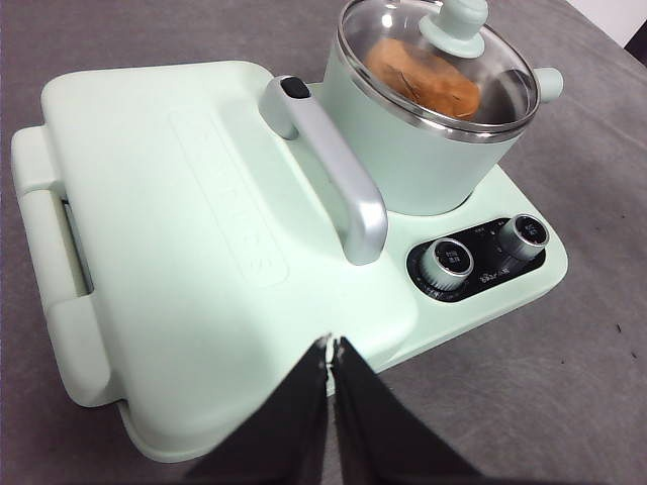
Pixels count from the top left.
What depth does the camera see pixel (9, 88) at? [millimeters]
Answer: 405
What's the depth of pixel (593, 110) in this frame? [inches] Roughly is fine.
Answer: 26
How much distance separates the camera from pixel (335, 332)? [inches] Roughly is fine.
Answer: 10
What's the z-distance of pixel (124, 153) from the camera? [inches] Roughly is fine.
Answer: 11
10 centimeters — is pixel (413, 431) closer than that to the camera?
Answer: Yep
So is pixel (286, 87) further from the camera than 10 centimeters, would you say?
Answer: Yep
